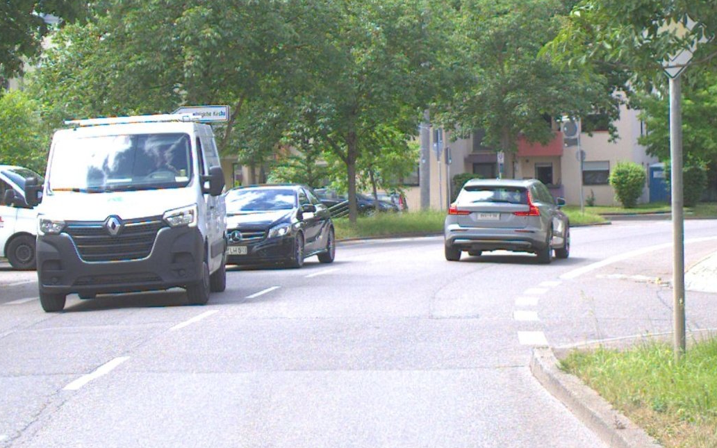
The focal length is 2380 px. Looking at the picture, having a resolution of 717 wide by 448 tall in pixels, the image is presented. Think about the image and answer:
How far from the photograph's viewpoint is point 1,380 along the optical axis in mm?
18542

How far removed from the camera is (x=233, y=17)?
53039 millimetres

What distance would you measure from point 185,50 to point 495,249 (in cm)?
1467

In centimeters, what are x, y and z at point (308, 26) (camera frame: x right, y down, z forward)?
(-113, -449, 5432)

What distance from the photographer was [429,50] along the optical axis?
6791 centimetres

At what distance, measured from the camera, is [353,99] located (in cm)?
5784

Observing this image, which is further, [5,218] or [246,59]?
[246,59]

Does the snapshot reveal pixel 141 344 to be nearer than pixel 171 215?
Yes

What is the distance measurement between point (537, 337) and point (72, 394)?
6.87 m

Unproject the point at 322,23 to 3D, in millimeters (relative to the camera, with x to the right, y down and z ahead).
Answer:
(-859, -4762, 57057)

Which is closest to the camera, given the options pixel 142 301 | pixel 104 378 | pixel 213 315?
pixel 104 378

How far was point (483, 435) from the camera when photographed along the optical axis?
46.2ft

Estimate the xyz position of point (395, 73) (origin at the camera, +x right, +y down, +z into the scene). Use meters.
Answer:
(1.03, -4.11, 65.62)

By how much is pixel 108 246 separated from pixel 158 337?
5.56 m

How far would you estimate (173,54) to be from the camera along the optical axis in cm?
5397

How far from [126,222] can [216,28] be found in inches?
1003

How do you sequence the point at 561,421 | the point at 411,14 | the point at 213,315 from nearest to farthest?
the point at 561,421 → the point at 213,315 → the point at 411,14

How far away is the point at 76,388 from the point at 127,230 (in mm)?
10647

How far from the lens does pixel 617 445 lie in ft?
44.3

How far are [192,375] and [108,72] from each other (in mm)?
36735

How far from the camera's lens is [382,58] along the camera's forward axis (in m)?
66.1

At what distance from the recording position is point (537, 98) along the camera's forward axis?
3130 inches

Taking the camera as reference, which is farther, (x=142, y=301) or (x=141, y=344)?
(x=142, y=301)
